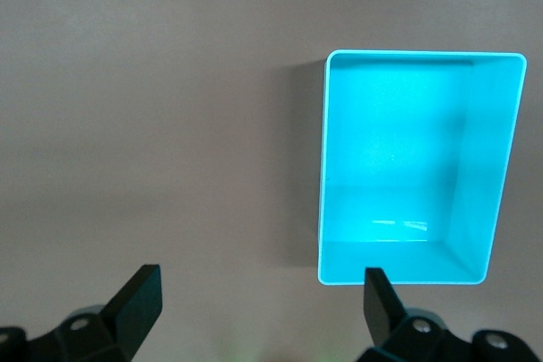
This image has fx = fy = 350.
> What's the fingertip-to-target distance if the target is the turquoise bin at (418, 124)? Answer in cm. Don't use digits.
Forty-three centimetres.
